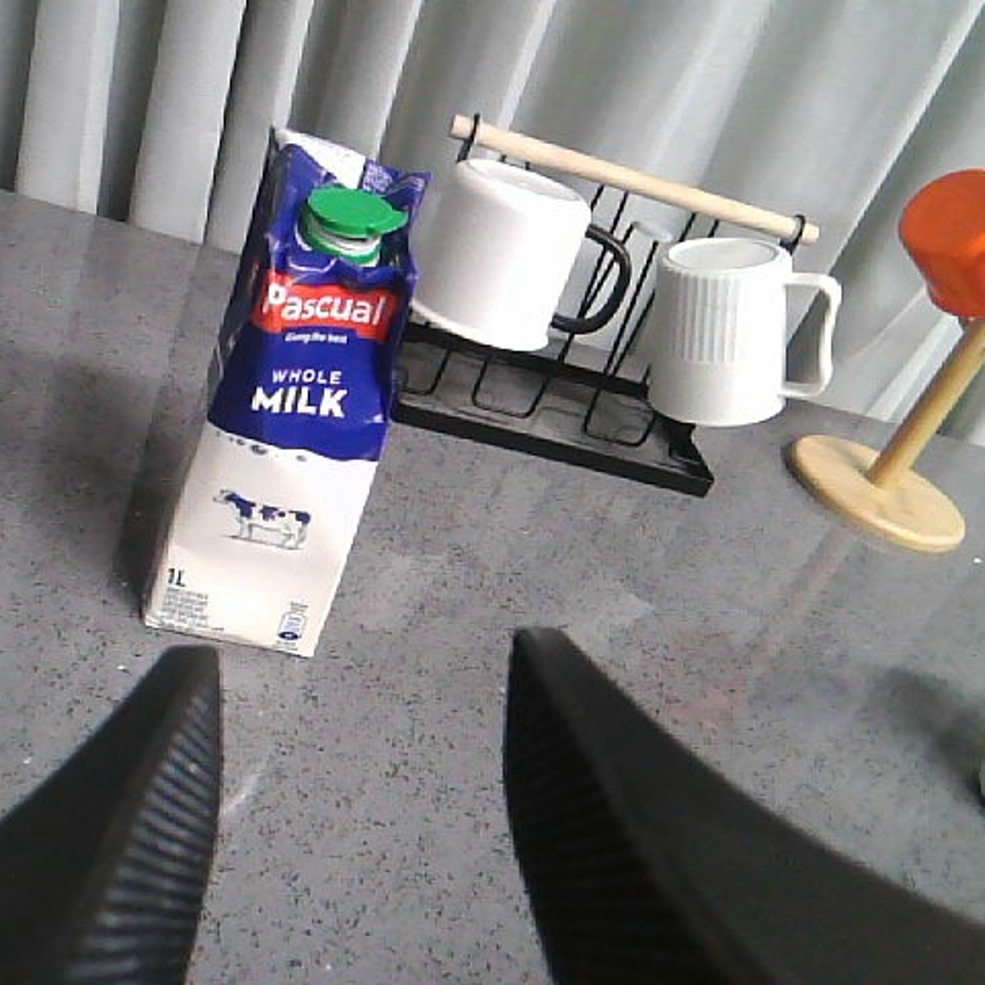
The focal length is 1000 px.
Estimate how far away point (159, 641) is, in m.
0.413
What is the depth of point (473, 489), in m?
0.596
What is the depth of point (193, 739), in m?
0.101
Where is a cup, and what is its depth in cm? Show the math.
Pixel: (717, 347)
Endpoints: (728, 426), (753, 241)
Span in the image = sqrt((753 - 728)**2 + (426 - 241)**2) = 187 px
True span ~ 11.3 cm
Distance = focal length * true span / span in the image = 1000 * 11.3 / 187 = 60.4 cm
